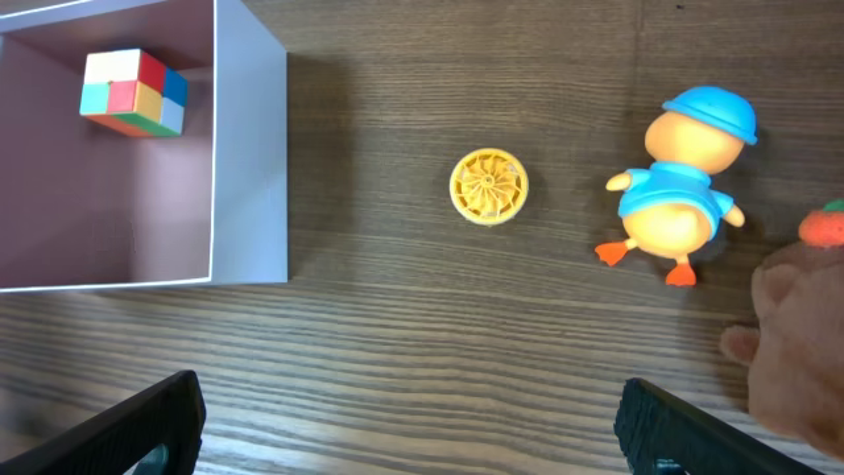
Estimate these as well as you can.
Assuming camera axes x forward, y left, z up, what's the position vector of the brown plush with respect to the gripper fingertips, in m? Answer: [0.130, -0.197, -0.026]
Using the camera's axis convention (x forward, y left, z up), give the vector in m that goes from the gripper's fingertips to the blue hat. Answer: [0.146, -0.166, 0.109]
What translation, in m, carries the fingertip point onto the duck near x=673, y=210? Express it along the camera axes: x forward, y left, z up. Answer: [0.145, -0.144, 0.049]
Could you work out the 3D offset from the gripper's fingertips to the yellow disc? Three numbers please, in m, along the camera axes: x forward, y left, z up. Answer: [0.187, -0.047, 0.067]
